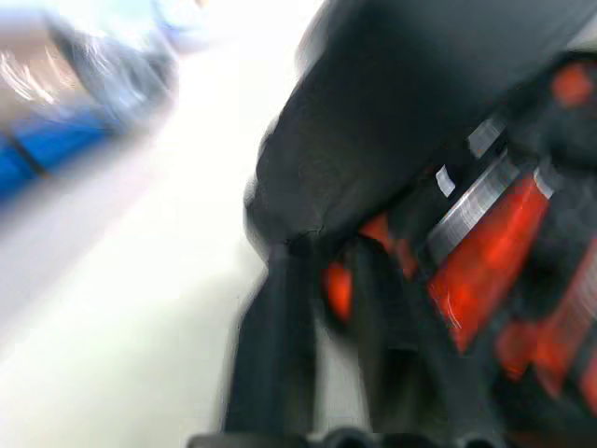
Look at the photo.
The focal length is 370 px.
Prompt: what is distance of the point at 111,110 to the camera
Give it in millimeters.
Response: Its depth is about 297 millimeters.

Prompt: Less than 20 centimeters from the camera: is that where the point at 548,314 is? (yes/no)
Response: Yes.

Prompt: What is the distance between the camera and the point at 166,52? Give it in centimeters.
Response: About 39 centimeters from the camera.

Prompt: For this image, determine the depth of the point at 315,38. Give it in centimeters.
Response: Depth: 9 centimeters.

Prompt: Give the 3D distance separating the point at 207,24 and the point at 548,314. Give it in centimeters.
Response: I get 48 centimeters.

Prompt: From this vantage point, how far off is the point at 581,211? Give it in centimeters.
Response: Approximately 14 centimeters.

